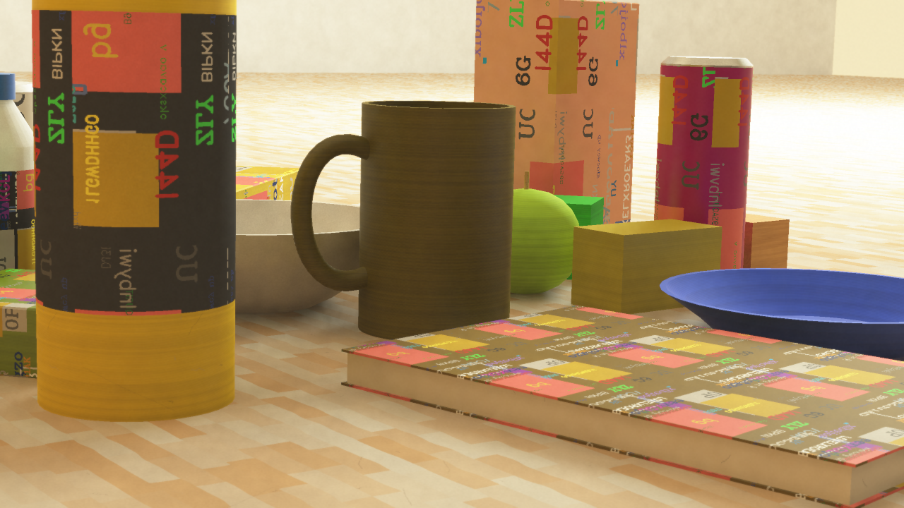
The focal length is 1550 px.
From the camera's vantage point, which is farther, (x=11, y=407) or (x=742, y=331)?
(x=742, y=331)

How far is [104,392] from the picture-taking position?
0.572m

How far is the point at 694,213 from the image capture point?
0.888 m

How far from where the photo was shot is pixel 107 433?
557 millimetres

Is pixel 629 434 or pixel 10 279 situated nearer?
pixel 629 434

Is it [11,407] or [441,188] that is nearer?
[11,407]

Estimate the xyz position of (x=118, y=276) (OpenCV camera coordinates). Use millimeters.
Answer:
(-122, 8, 566)

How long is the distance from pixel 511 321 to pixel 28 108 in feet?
1.080

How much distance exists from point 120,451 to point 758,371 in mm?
250

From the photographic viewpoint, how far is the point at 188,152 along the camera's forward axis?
0.568 metres

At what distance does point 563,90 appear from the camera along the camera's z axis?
3.186ft

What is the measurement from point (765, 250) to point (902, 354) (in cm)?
23.0

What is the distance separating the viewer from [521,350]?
0.646 metres

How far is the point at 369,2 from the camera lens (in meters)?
4.963

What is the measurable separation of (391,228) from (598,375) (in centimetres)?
16.4

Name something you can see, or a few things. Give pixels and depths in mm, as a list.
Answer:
- block (638, 262): 818 mm
- can (705, 146): 881 mm

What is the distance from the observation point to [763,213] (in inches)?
51.24

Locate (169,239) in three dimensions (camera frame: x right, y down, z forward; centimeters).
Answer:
(-10.3, -0.5, 56.9)
